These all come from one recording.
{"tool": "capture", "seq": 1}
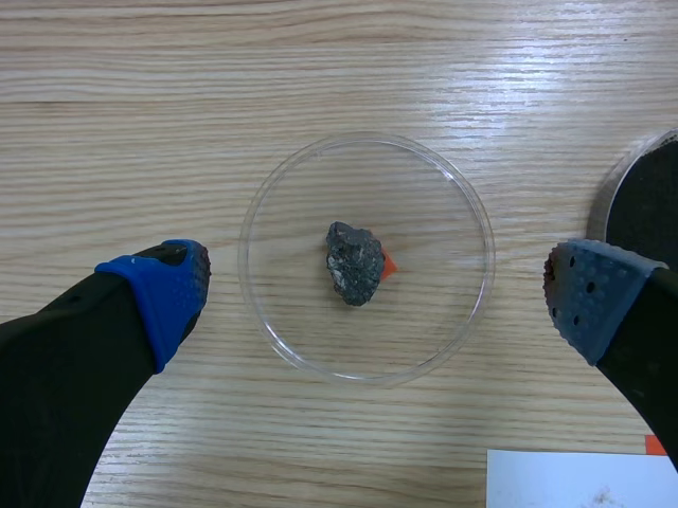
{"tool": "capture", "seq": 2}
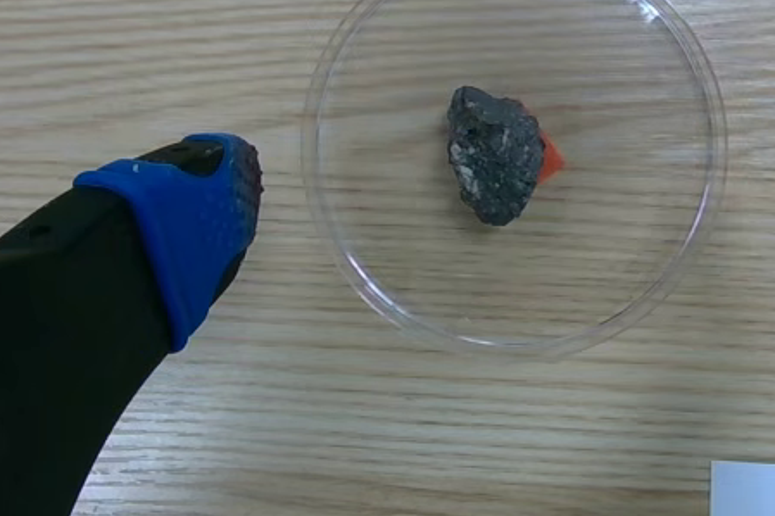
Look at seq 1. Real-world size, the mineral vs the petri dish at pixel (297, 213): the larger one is the petri dish.
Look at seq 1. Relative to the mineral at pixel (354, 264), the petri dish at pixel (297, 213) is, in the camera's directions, 21 mm left, 19 mm up and 17 mm forward.
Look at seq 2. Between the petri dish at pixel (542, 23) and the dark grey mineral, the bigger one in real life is the petri dish.
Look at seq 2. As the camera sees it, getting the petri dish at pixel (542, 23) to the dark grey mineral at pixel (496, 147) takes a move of 11 mm left, 28 mm down and 11 mm back.
